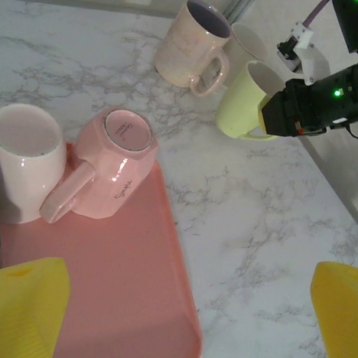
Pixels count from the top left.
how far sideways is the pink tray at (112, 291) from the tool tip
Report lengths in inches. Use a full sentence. Seen from the wrist camera, the pink tray at (112, 291) is offset from the fingertips by 3.2 in left.
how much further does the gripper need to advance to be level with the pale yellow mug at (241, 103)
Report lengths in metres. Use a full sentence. For the fingertips to be even with the pale yellow mug at (241, 103), the arm must advance 0.370 m.
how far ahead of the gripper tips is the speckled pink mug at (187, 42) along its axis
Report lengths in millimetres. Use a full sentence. Looking down the gripper's axis, the fingertips are behind the speckled pink mug at (187, 42) by 429 mm.
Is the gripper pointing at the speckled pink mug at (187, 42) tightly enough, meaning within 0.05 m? yes
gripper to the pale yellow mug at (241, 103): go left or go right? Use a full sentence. Horizontally, the pale yellow mug at (241, 103) is offset from the gripper to the right.
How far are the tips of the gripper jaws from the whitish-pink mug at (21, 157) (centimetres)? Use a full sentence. Measured at the fingertips, my distance to the whitish-pink mug at (21, 157) is 18.1 cm.
